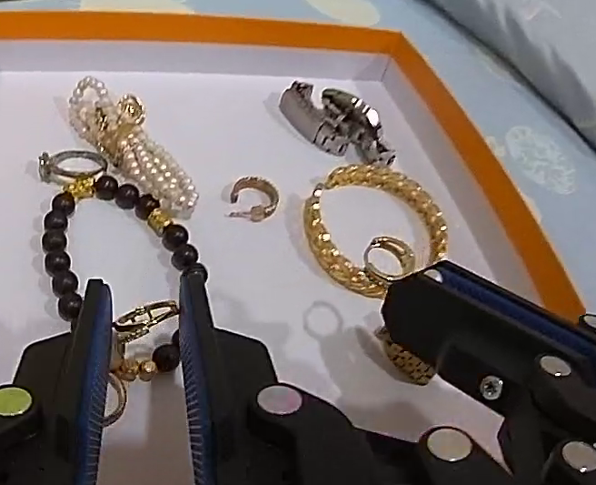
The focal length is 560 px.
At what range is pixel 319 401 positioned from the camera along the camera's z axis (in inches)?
3.36

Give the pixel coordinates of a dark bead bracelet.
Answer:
[71,232]

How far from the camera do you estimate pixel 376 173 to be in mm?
227

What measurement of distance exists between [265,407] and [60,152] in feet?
0.483

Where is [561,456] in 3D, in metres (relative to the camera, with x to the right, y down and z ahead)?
(0.040, 0.032, 0.071)

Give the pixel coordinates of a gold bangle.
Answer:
(380, 227)

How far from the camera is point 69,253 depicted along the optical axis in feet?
0.548

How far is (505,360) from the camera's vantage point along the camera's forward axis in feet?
0.370

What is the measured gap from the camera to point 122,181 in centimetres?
18.9

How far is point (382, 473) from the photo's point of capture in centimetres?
7.7

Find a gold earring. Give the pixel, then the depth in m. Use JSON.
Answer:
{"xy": [144, 318], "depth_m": 0.163}

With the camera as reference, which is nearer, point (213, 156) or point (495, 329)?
point (495, 329)

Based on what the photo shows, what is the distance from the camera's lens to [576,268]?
0.240 meters

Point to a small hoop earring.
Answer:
(245,193)

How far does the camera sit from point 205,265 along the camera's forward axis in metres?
0.182

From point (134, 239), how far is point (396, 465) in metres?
0.126

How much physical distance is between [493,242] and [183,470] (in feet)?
0.480

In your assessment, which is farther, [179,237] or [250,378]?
[179,237]

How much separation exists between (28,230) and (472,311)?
135mm

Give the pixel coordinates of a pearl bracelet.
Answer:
(144,150)

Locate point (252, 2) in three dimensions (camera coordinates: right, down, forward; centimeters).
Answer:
(-2.3, -13.9, 30.6)

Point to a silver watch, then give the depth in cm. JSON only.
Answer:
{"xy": [334, 114], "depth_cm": 23.6}

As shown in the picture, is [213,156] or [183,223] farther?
[213,156]
